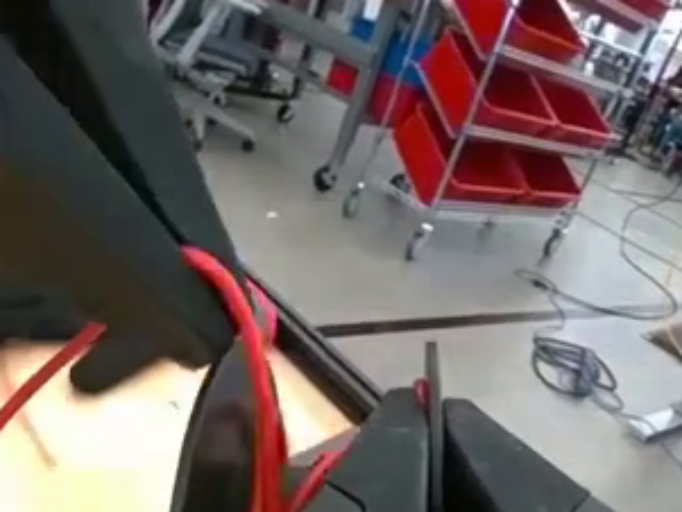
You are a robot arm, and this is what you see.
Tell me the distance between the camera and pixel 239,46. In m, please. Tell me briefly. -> 3.56 m.
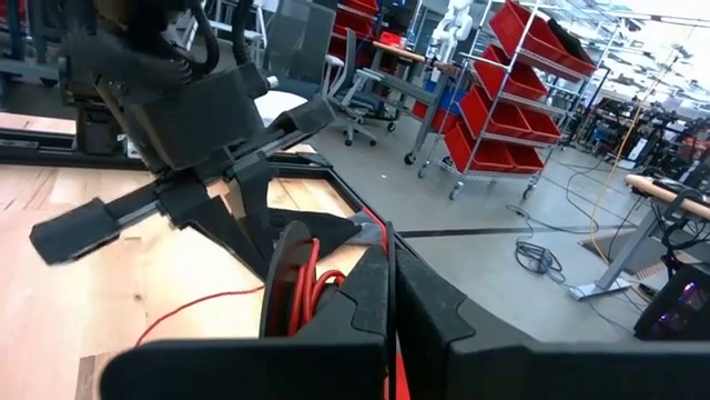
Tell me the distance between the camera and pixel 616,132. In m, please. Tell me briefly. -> 4.89 m.
